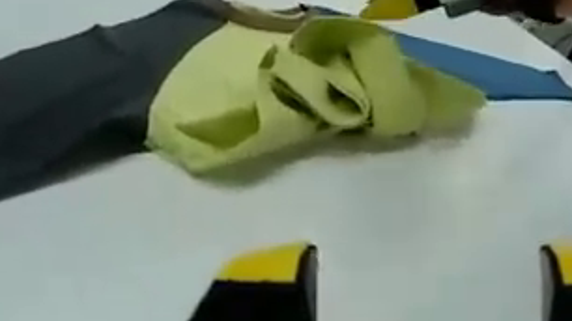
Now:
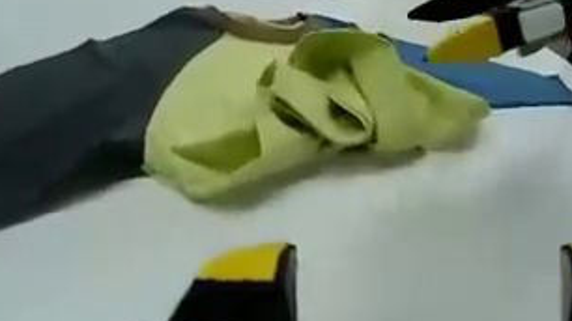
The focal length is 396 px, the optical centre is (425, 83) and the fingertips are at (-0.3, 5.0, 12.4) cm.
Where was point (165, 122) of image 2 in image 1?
[169, 101]
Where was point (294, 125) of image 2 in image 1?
[293, 106]
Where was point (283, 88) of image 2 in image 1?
[282, 70]
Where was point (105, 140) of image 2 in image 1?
[109, 118]
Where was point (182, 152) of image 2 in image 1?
[185, 128]
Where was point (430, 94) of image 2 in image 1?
[427, 83]
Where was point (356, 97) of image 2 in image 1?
[354, 83]
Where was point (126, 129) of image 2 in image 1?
[129, 107]
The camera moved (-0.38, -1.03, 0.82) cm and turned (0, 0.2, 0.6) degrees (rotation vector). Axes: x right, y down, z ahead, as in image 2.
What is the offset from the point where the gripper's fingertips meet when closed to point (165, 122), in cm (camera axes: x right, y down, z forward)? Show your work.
Same point in image 1: (169, 101)
Lens distortion: too large to triangulate
Depth by eye ≈ 21.0 cm
Right of the camera ≈ -16.4 cm
Down from the camera ≈ 2.4 cm
From the fingertips = (right, down, depth) − fingertips = (-16.4, 2.4, 21.0) − (-0.3, 5.0, 12.4) = (-16.1, -2.6, 8.6) cm
Between the fingers? no
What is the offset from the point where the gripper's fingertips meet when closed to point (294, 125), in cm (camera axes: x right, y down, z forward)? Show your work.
Same point in image 1: (293, 106)
Lens distortion: small
Corrected for the turn = (293, 106) rotated by (0, -0.2, -0.6) degrees = (292, 107)
Disparity in y = 107 − 125 = -18 px
Pixels from centre = 107 − 83 = 24 px
Depth = (focal length × move down − pixels from centre × move ahead) ÷ disparity = (396 × (-1.03) − 24 × 0.82) ÷ (-18) = (-407.88 − 19.68) ÷ (-18) = -427.56 ÷ (-18) = 23.8 cm
Right of the camera ≈ -8.2 cm
Down from the camera ≈ 2.7 cm
From the fingertips = (right, down, depth) − fingertips = (-8.2, 2.7, 23.8) − (-0.3, 5.0, 12.4) = (-7.9, -2.3, 11.4) cm
Between the fingers? no
